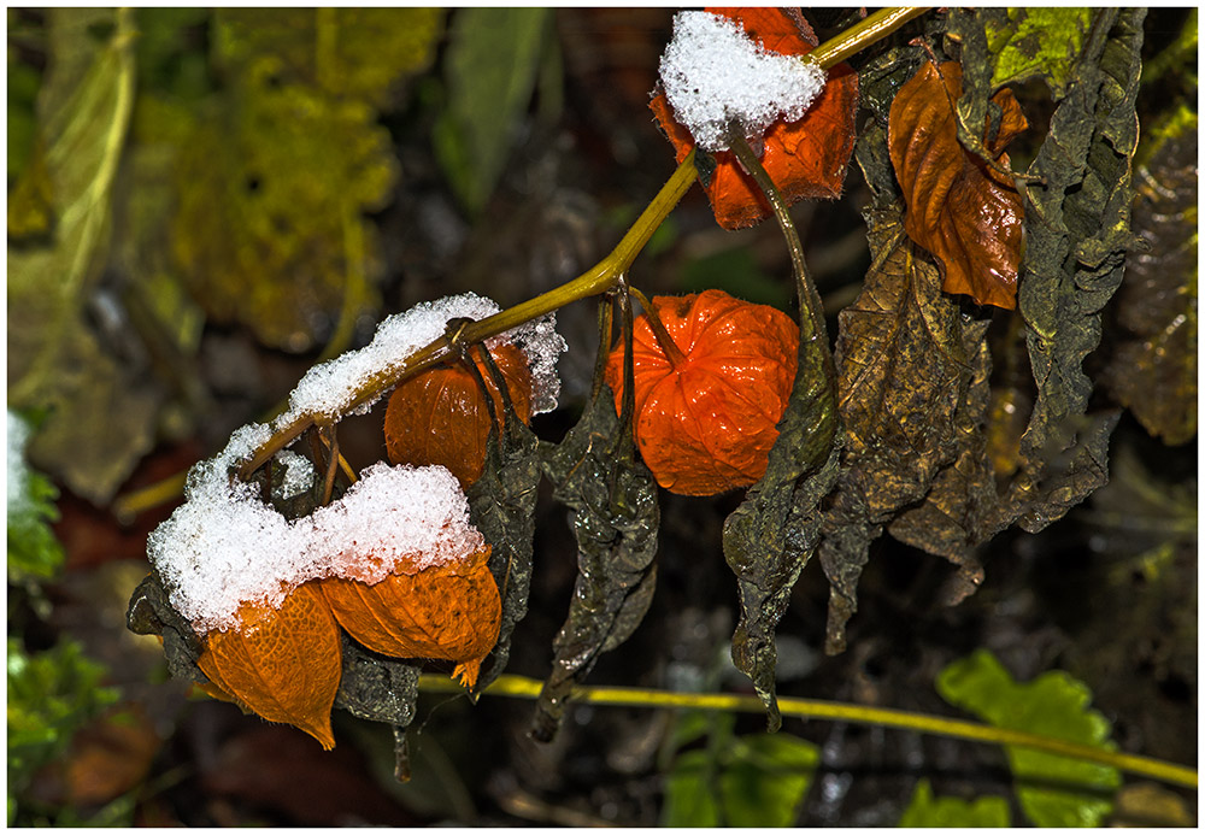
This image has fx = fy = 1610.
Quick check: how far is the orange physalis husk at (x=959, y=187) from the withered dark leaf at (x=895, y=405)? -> 0.049 metres
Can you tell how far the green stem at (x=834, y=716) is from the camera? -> 0.454 metres
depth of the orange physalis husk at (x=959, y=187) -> 0.346 metres
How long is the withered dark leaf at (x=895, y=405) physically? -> 0.113 metres
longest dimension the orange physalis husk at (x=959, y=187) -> 0.053 metres
